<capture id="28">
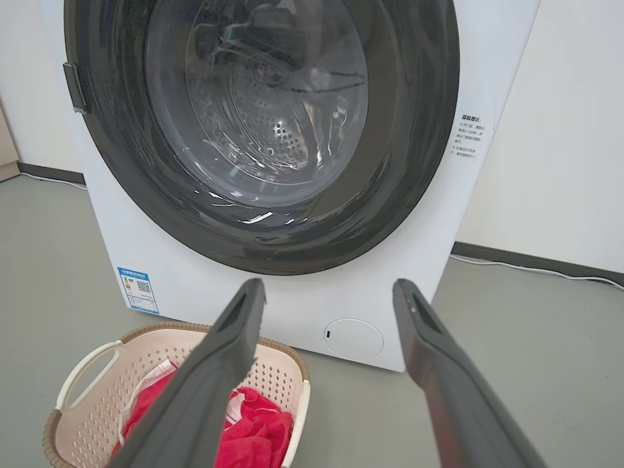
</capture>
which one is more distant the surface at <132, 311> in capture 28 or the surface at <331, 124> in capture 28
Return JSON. {"result": "surface at <132, 311> in capture 28"}
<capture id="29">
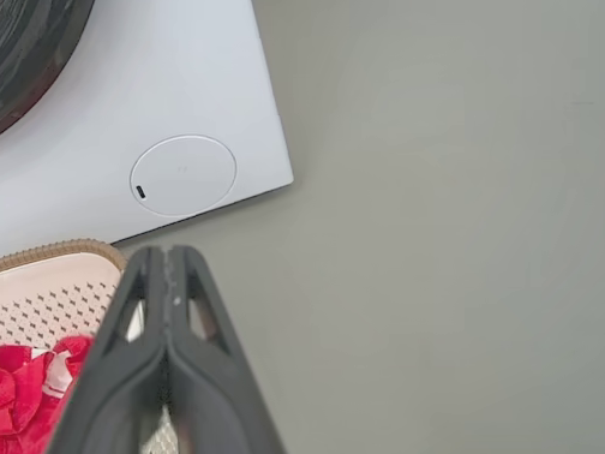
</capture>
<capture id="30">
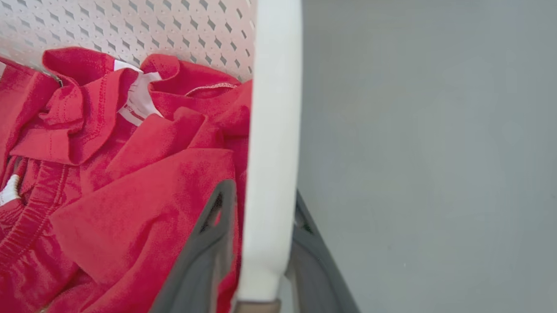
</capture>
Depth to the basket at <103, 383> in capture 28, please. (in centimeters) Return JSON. {"result_cm": 42.7}
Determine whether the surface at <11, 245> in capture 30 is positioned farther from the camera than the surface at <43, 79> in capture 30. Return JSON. {"result": false}
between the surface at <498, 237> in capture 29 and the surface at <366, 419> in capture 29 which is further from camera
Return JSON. {"result": "surface at <498, 237> in capture 29"}
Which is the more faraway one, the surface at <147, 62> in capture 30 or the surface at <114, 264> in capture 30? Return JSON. {"result": "surface at <147, 62> in capture 30"}
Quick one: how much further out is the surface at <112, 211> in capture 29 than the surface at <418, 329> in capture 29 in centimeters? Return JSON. {"result_cm": 8.7}
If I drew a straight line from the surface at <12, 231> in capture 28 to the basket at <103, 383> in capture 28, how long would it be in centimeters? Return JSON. {"result_cm": 85.2}
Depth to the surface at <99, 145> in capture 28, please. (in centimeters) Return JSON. {"result_cm": 46.9}
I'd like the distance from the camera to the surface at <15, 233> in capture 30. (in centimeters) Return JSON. {"result_cm": 16.9}
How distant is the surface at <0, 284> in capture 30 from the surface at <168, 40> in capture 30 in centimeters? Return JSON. {"result_cm": 18.2}
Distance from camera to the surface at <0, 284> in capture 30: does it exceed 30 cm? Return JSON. {"result": false}
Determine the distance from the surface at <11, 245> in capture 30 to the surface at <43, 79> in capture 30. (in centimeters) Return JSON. {"result_cm": 11.1}
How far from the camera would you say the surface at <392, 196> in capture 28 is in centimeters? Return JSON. {"result_cm": 37.7}
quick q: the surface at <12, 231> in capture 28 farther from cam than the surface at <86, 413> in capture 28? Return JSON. {"result": true}
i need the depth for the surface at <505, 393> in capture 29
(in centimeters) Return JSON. {"result_cm": 45.2}
